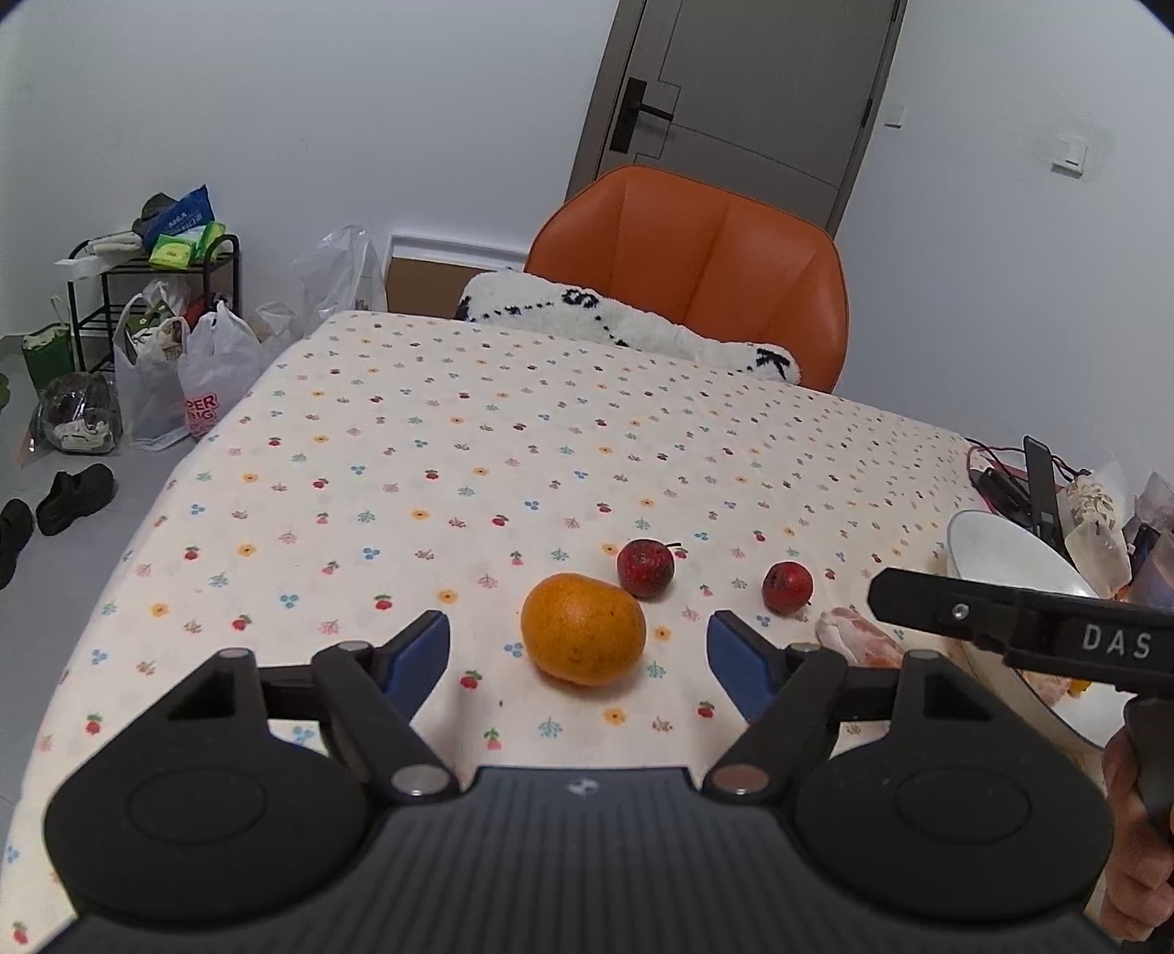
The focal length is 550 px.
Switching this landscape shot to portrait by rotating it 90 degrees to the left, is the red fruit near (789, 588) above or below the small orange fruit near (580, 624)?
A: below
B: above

B

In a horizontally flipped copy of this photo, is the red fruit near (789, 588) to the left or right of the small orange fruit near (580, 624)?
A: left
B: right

A

